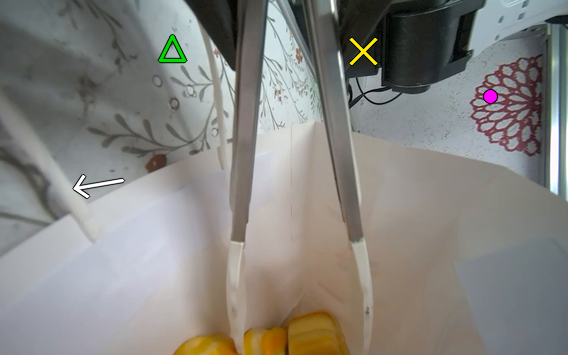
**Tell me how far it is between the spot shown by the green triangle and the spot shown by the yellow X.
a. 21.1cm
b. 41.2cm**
a. 21.1cm

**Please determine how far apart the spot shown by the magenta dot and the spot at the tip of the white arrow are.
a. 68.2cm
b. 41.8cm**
a. 68.2cm

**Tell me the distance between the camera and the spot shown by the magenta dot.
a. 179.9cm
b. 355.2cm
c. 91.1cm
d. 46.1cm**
d. 46.1cm

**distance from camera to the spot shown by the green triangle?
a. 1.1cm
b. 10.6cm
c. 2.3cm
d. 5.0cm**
b. 10.6cm

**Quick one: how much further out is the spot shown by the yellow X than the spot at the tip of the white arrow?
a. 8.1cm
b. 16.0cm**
b. 16.0cm

